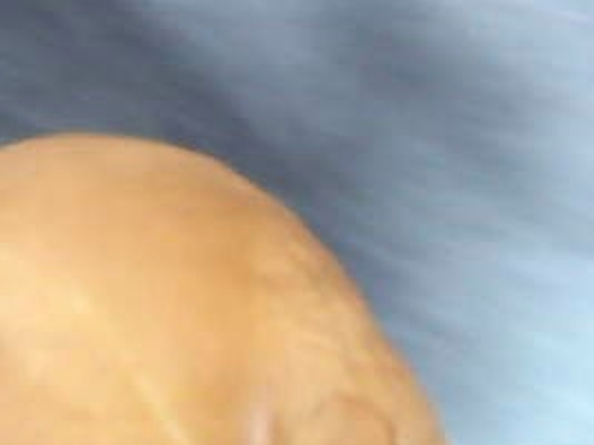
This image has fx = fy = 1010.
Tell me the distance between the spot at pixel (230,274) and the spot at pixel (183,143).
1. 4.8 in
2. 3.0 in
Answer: 2
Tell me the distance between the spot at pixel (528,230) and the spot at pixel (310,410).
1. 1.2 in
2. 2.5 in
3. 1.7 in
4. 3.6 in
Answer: 4
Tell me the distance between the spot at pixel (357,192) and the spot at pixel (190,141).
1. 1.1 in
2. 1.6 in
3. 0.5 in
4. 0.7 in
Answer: 1
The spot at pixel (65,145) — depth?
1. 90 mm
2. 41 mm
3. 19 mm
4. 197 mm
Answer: 1
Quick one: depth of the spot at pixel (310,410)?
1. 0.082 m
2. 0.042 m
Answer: 1
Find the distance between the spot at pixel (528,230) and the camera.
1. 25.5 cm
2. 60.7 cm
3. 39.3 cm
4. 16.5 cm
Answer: 4
